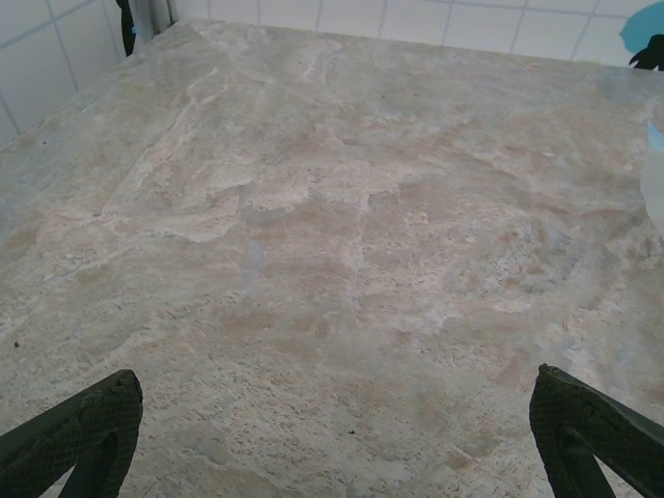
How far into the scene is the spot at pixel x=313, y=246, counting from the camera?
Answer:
20.4 cm.
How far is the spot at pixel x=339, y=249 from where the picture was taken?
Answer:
20.4 cm.
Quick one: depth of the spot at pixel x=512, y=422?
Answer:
14.6 cm.
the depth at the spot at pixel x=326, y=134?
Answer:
28.4 cm.
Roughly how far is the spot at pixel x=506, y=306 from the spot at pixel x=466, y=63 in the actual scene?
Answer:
30.9 cm.
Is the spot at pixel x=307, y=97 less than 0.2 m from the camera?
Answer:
No.
